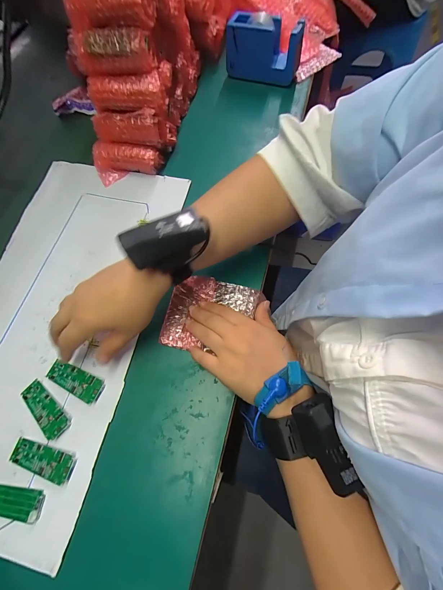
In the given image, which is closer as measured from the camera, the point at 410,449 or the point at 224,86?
the point at 410,449

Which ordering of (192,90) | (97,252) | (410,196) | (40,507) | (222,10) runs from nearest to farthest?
(410,196)
(40,507)
(97,252)
(192,90)
(222,10)

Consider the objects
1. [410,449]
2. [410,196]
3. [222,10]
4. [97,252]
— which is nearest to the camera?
[410,449]

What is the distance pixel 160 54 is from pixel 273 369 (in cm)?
47.4

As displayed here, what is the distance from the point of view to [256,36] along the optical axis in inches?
17.63

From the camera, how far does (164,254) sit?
227 mm

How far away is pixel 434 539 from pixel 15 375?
404mm

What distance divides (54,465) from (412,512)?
0.32m

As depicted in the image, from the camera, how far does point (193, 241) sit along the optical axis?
0.23 metres

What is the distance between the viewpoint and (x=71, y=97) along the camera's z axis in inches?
20.36

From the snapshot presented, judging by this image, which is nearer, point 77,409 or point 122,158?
point 77,409

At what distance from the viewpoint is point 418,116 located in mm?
184

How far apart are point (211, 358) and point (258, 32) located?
544 millimetres

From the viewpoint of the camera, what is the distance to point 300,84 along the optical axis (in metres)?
0.48

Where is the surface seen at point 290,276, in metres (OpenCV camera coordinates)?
(0.141, -0.038, 0.529)

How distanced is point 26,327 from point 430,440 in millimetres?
419

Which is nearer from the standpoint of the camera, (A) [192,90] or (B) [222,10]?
(A) [192,90]

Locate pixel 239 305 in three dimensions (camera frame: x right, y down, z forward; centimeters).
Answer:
(2.3, 1.4, 33.8)

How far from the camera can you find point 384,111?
202 millimetres

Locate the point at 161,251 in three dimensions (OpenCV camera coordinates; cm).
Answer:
(-5.1, -3.7, 22.2)

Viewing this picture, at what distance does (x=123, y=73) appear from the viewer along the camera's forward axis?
1.179ft

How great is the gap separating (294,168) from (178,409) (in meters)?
0.29

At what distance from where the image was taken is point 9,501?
26.9 cm
